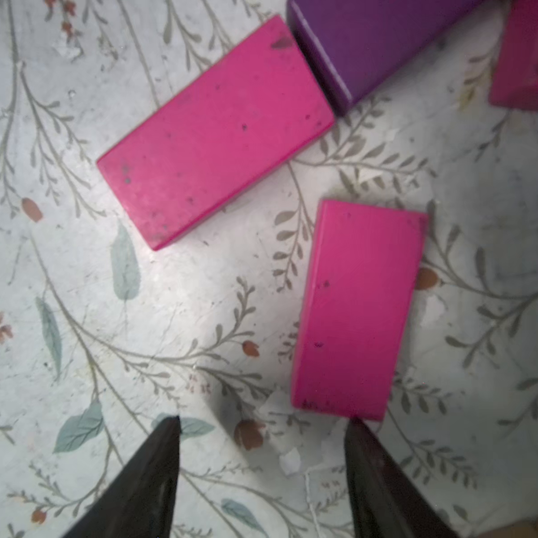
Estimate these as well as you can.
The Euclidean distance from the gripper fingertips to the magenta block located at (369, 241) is 0.064 meters.
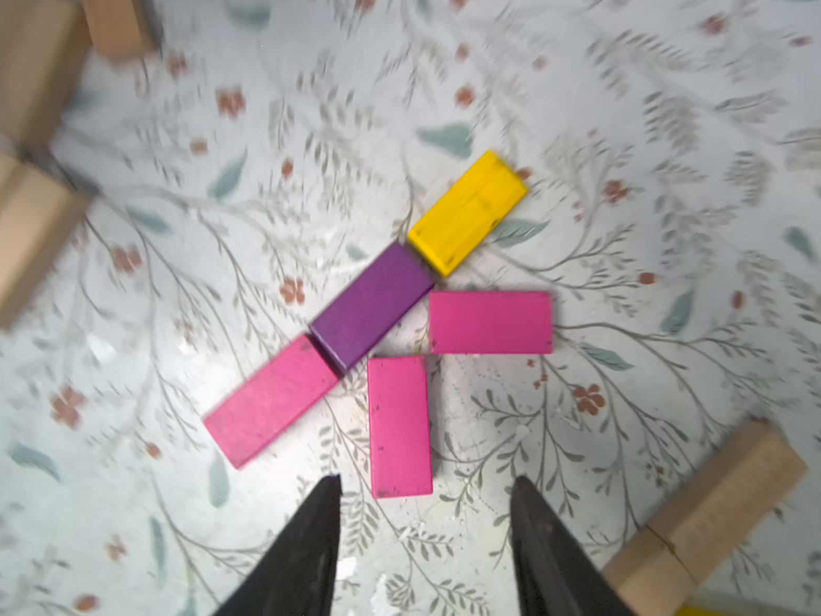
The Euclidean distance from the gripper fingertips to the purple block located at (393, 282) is 0.098 meters.
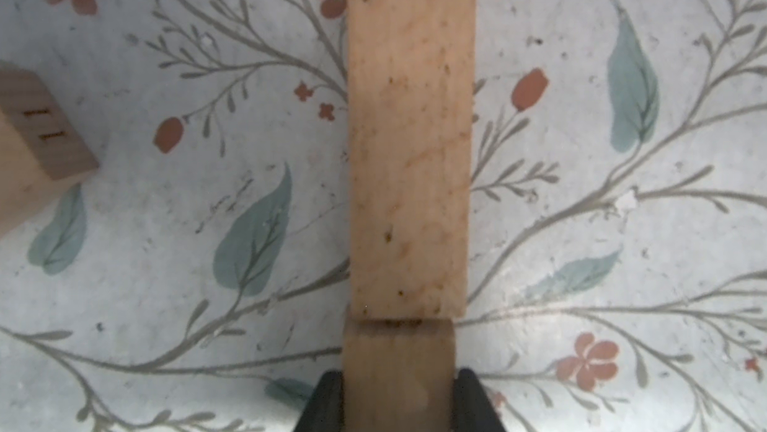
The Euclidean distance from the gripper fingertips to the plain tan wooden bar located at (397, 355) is 0.014 meters.
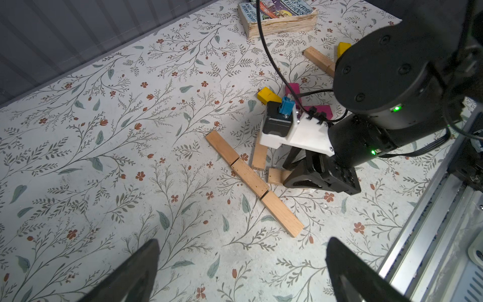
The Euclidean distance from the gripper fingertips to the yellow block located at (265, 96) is 0.327 meters.
